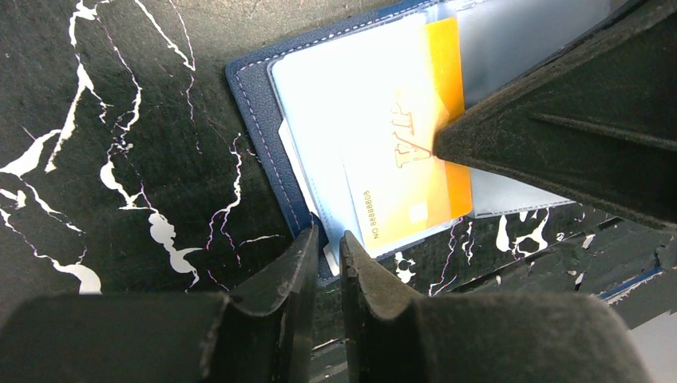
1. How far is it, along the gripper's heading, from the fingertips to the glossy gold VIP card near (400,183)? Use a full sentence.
Only counting the approach direction, the glossy gold VIP card near (400,183) is forward of the fingertip plane by 1.7 centimeters.
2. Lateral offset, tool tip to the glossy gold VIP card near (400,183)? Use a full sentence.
The off-center distance of the glossy gold VIP card near (400,183) from the gripper centerline is 3.2 centimeters right.
